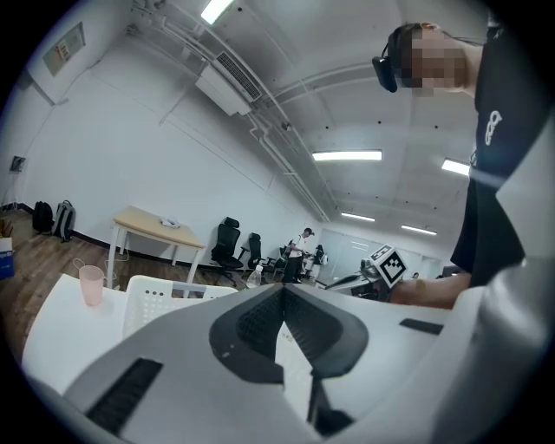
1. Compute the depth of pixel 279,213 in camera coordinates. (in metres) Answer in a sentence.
Pixel 279,213 appears at a camera distance of 3.76 metres.
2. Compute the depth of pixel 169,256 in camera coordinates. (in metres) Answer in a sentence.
Pixel 169,256 appears at a camera distance of 1.80 metres.
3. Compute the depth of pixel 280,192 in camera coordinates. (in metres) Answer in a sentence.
Pixel 280,192 appears at a camera distance of 3.64 metres.
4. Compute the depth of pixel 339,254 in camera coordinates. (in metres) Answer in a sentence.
Pixel 339,254 appears at a camera distance of 4.87 metres.
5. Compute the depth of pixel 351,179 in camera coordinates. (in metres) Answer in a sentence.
Pixel 351,179 appears at a camera distance of 3.67 metres.
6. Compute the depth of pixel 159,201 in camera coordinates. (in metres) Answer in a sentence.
Pixel 159,201 appears at a camera distance of 1.57 metres.
